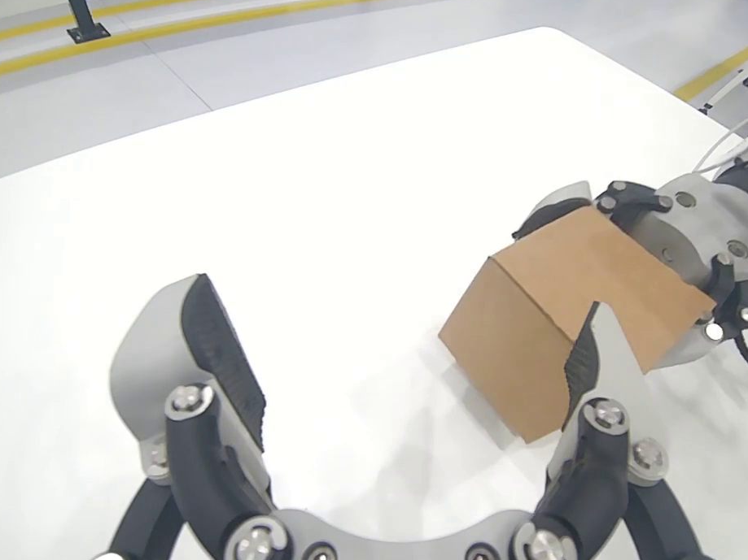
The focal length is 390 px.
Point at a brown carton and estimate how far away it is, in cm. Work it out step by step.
Position in the image: (513, 328)
Edges: (478, 390), (645, 250)
Apparent span = √((645 - 478)² + (390 - 250)²) = 218 px
Physical span ≈ 11.2 cm
Distance from the camera = focal length × physical span / apparent span = 390 × 11.2 / 218 = 20.0 cm
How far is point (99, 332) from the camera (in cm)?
23.2
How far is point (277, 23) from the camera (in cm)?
177.3
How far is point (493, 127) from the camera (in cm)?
43.8
